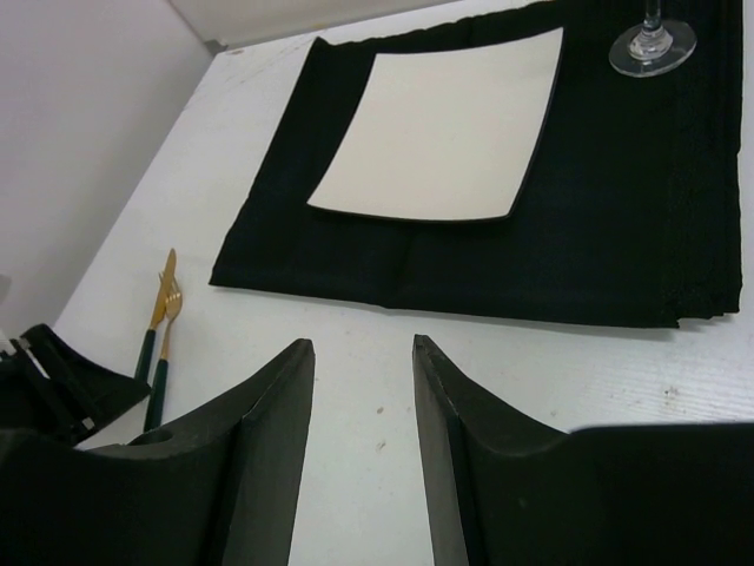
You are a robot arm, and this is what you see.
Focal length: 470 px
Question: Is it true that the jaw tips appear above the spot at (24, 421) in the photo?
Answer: Yes

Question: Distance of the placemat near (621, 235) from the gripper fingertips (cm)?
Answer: 26 cm

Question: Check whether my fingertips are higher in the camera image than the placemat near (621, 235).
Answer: No

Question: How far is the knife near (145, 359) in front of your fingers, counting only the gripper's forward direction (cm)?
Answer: 18 cm

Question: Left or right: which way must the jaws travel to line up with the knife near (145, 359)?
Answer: Left

